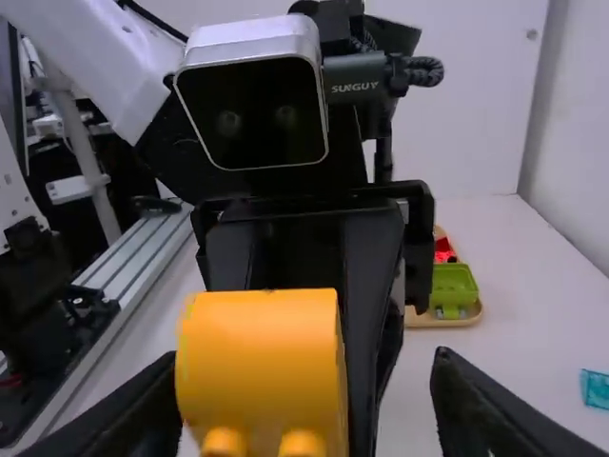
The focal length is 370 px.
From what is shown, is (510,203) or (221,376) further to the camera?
(510,203)

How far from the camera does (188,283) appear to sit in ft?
1.98

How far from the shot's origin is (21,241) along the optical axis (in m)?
0.33

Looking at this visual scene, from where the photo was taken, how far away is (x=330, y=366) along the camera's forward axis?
0.07 metres

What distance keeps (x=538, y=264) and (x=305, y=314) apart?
0.61m

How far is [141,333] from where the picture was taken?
1.664ft

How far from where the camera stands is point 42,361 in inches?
15.31

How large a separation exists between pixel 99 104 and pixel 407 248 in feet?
0.65

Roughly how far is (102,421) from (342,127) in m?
0.11

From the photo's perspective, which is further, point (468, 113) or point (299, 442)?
point (468, 113)

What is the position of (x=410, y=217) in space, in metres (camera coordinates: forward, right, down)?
(0.153, 0.043, -0.006)

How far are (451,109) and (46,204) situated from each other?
1.09m

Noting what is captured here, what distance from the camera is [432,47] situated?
2.197ft

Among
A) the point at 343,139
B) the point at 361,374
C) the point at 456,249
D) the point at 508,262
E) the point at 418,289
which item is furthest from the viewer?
the point at 456,249

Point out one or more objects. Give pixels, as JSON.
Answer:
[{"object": "dark cable plug", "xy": [356, 80]}]

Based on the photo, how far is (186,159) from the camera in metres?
0.22

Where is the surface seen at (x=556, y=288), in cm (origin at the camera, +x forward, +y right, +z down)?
(51.3, 34.7, 7.6)

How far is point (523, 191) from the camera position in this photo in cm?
79.1
